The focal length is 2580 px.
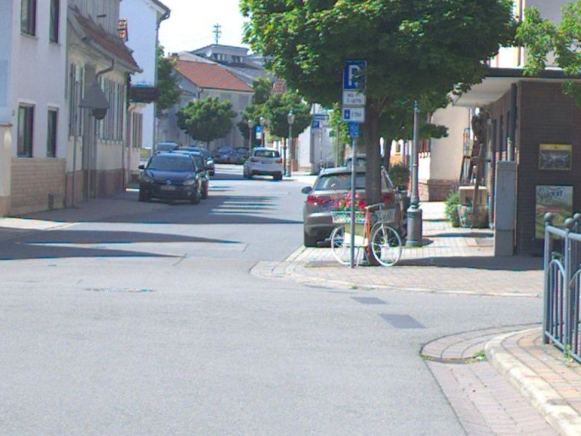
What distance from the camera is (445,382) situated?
57.2 ft

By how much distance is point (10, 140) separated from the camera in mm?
57706

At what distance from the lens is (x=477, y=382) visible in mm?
18062

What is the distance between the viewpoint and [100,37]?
218ft

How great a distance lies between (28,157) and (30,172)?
1.15 feet

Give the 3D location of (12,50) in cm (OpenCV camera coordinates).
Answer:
(-618, -369, 5767)

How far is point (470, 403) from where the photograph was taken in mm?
15909

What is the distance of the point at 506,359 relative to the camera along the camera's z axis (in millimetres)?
20367

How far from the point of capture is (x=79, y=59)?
6410 cm

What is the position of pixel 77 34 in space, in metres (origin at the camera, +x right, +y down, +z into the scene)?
(-5.18, -4.44, 63.03)

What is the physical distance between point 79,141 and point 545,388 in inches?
1940

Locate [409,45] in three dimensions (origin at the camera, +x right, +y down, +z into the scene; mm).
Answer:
(1714, -2475, 37172)

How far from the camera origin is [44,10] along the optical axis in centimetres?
5837

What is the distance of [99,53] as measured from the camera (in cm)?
6944
